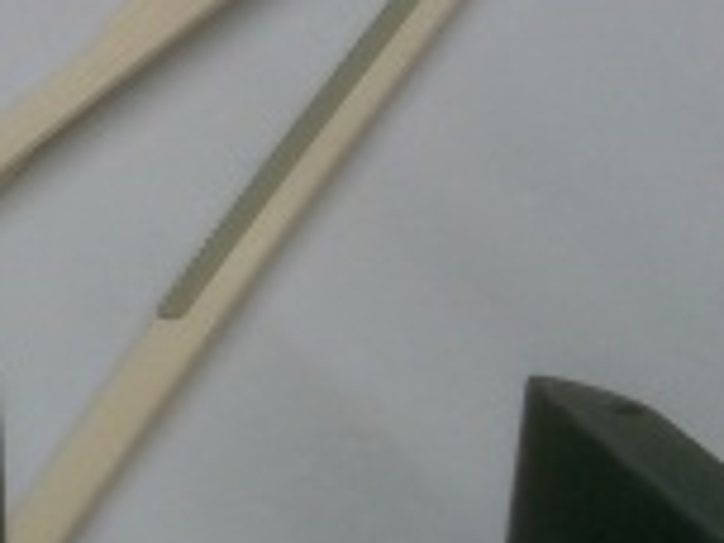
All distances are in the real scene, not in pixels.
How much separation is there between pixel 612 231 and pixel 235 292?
80mm

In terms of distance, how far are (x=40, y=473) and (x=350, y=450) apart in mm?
60

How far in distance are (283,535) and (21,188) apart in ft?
0.304

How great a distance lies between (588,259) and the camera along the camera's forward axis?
22.5 centimetres

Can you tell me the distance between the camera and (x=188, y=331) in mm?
201

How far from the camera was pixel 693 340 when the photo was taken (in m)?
0.220

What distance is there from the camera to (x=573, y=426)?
9.3cm

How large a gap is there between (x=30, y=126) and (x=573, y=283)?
118 mm

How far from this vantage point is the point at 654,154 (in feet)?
0.783

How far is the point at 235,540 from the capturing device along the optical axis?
189mm

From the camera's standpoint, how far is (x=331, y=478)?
0.197 m

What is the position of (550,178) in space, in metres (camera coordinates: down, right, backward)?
(-0.019, 0.038, -0.233)

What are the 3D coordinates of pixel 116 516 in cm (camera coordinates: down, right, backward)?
(4.6, -4.6, -18.8)

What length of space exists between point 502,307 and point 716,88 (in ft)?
0.240

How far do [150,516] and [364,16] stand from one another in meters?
0.124

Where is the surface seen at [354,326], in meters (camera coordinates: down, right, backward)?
(0.011, -0.002, -0.212)

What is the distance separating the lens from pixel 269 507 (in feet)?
0.632

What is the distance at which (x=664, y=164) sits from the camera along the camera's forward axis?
238mm
